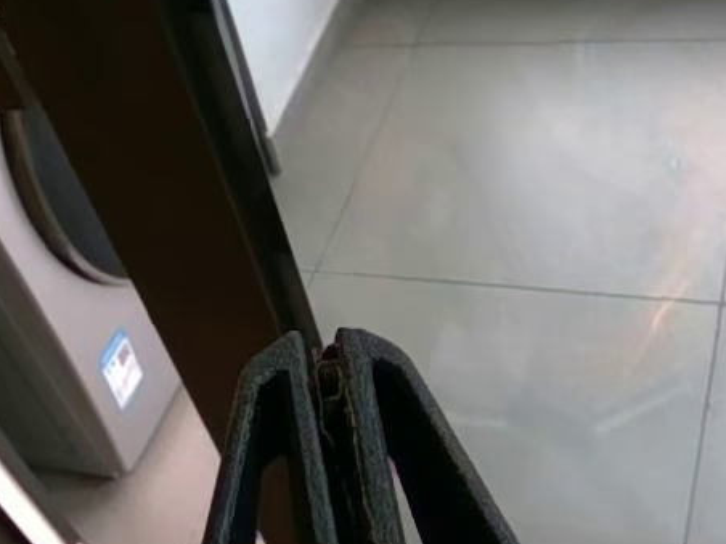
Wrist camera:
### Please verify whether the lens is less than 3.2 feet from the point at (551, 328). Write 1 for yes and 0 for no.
0

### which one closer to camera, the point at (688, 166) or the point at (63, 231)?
point at (63, 231)

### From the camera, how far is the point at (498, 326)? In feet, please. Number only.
4.9

